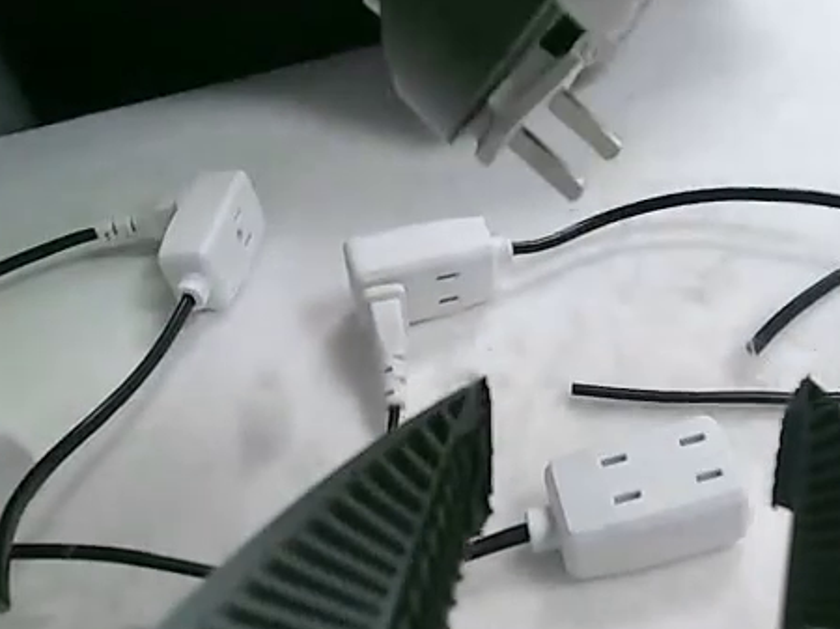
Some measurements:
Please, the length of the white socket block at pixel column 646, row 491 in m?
0.052
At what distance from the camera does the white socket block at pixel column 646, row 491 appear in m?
0.202
